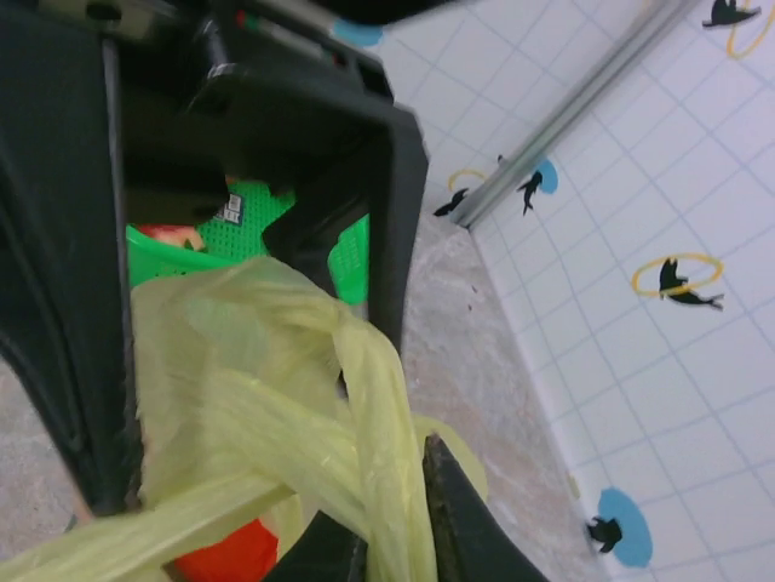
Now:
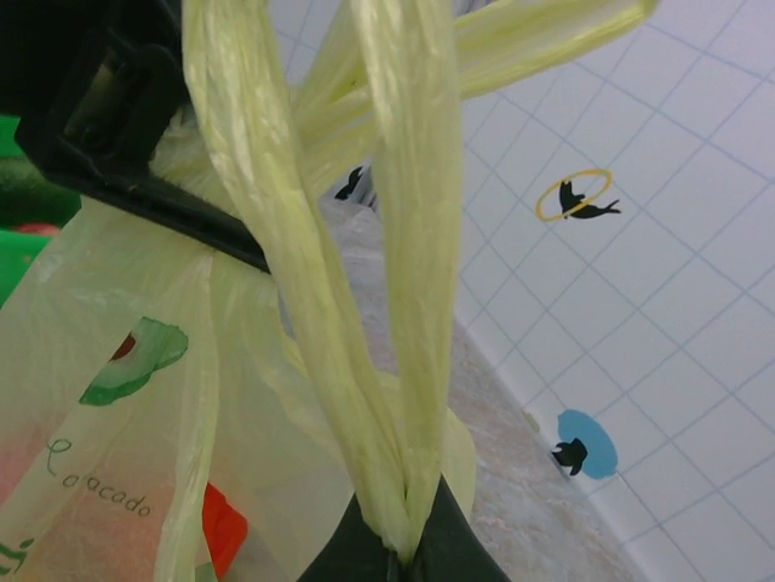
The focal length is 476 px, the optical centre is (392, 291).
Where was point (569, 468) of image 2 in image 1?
[600, 545]
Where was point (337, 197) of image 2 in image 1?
[437, 213]
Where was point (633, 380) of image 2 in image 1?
[690, 482]
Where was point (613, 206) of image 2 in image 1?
[716, 300]
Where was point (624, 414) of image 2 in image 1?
[671, 512]
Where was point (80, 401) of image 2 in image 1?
hidden
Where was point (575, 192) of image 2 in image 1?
[679, 273]
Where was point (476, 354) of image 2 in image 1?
[535, 405]
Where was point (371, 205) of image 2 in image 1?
[468, 227]
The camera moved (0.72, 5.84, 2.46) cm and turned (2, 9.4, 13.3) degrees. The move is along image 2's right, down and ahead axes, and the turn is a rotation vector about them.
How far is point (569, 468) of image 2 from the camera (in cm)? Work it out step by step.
In image 1: (600, 545)
Lens distortion: small
Without the rotation = (600, 545) rotated by (-2, -9.4, -13.3) degrees = (567, 506)
Parallax in y = 506 − 468 = 38 px
Pixels from centre = 506 − 291 = 215 px
Depth = (focal length × move down − pixels from centre × move ahead) ÷ parallax = (476 × 5.84 − 215 × 2.46) ÷ 38 = (2779.84 − 528.9) ÷ 38 = 2250.94 ÷ 38 = 59.2 cm
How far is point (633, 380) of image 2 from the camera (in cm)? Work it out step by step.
In image 1: (690, 482)
Lens distortion: small
Without the rotation = (690, 482) rotated by (-2, -9.4, -13.3) degrees = (628, 424)
Parallax in y = 424 − 380 = 44 px
Pixels from centre = 424 − 291 = 133 px
Depth = (focal length × move down − pixels from centre × move ahead) ÷ parallax = (476 × 5.84 − 133 × 2.46) ÷ 44 = (2779.84 − 327.18) ÷ 44 = 2452.66 ÷ 44 = 55.7 cm
